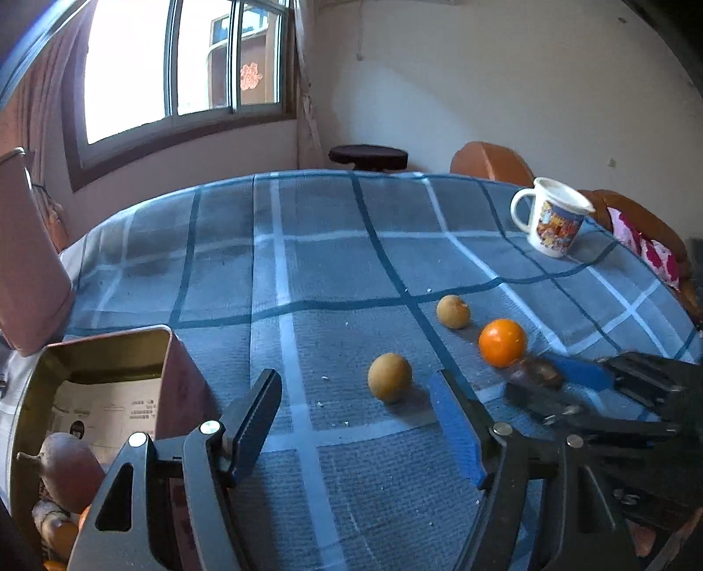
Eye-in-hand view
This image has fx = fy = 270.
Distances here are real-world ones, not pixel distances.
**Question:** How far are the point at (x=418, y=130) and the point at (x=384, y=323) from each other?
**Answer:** About 239.3 centimeters

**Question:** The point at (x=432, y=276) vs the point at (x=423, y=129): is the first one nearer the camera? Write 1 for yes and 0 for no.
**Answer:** 1

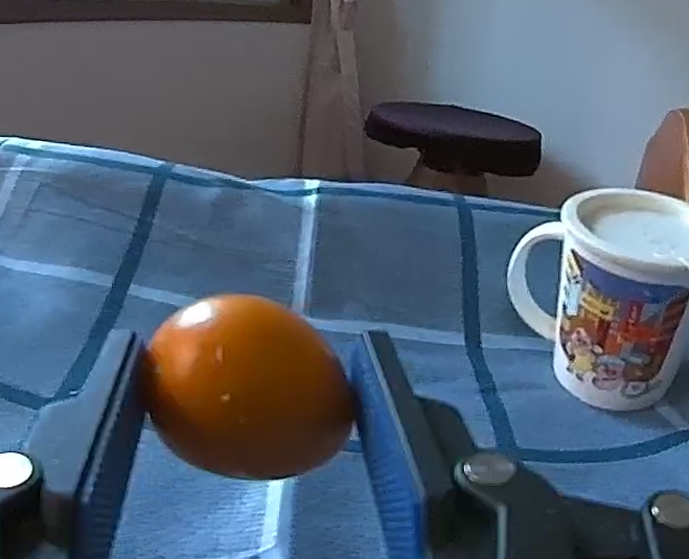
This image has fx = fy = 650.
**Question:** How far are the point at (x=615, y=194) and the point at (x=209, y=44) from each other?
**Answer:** About 179.6 centimeters

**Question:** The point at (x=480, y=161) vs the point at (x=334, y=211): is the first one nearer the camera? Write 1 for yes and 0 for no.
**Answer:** 0

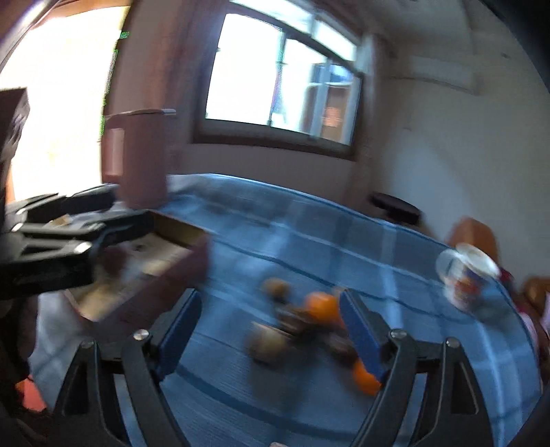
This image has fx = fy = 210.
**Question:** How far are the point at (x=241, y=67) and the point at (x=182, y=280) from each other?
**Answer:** About 147.9 centimeters

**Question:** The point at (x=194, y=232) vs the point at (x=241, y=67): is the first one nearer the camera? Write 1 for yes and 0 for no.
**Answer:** 1

